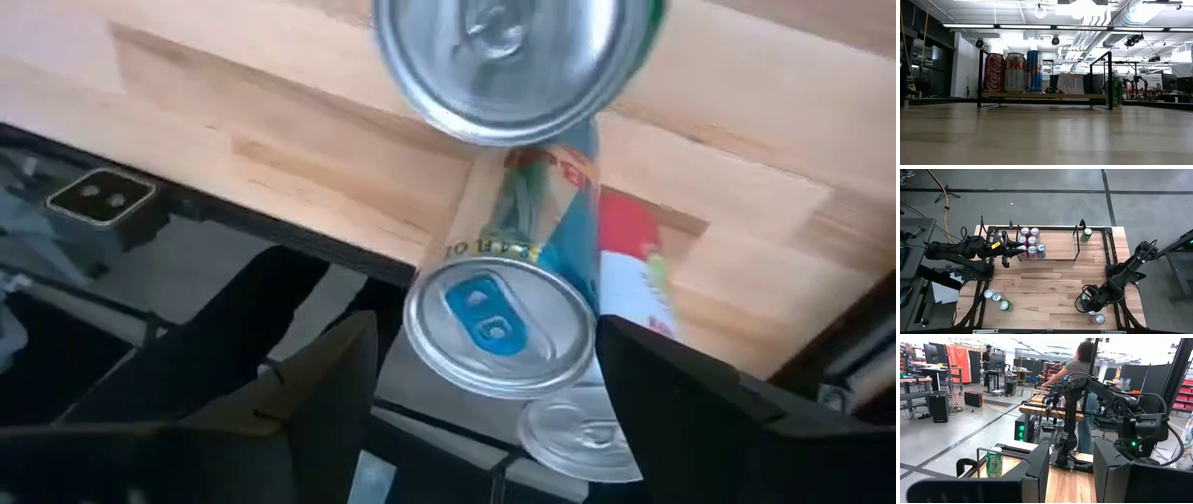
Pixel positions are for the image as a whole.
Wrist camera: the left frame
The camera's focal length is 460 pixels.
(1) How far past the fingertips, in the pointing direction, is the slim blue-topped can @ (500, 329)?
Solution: 9mm.
